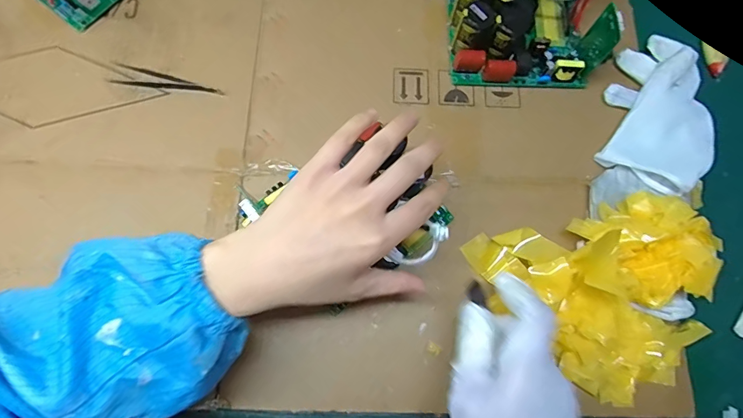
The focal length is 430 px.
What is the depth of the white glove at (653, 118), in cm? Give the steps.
Opposite edges: (656, 34), (657, 191)
Physical span: about 14.9 cm
Span in the image = sqrt((657 - 656)^2 + (191 - 34)^2) = 157 px
Depth = focal length * physical span / span in the image = 430 * 14.9 / 157 = 40.8 cm
